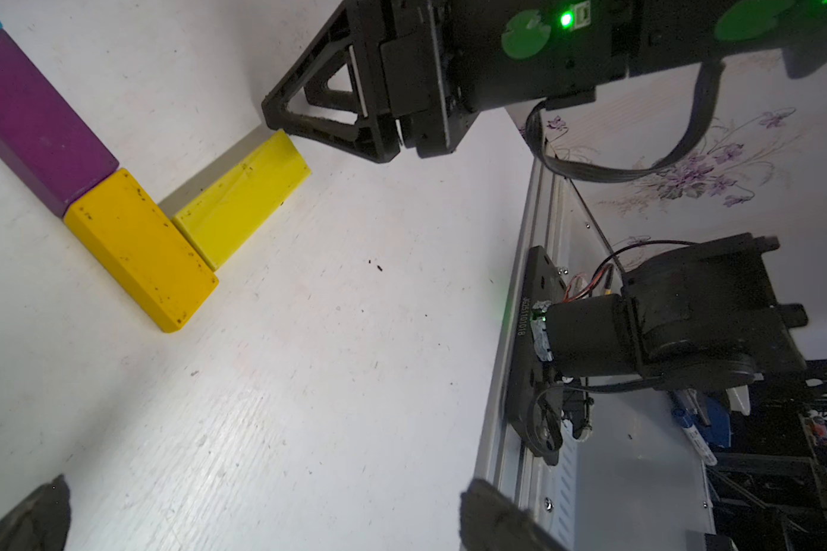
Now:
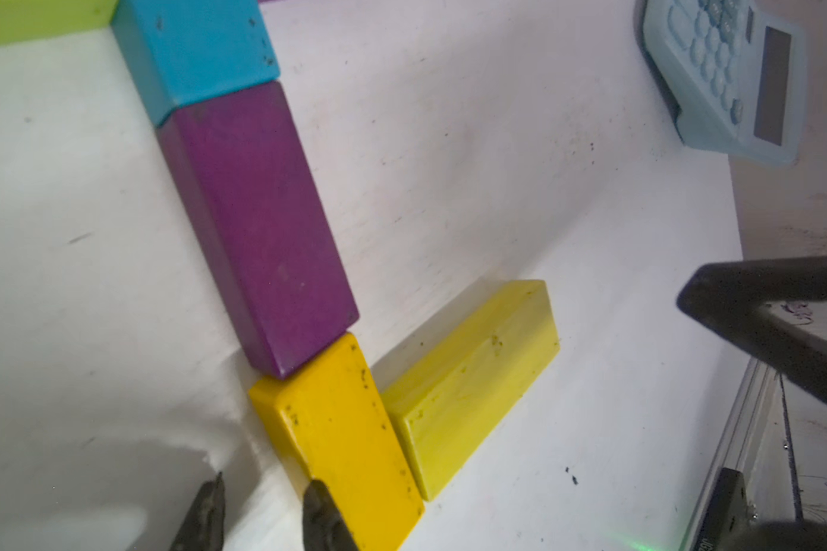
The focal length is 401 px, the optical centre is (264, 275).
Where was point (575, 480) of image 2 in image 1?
[380, 268]
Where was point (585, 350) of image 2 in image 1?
[357, 179]
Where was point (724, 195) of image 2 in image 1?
hidden
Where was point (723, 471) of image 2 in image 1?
[530, 250]
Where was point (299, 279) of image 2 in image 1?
[61, 144]
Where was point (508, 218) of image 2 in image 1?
[250, 97]
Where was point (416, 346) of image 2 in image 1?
[195, 190]
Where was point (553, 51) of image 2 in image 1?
out of view
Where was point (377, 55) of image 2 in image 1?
[92, 7]
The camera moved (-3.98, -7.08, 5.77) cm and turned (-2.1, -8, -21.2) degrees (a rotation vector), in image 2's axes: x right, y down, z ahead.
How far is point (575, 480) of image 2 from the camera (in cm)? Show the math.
In image 1: (380, 268)
Lens distortion: small, but non-square pixels can throw off triangulation
Depth by eye ~ 19.1 cm
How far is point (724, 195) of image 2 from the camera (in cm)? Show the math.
In image 1: hidden, so can't triangulate
Depth by eye ~ 32.8 cm
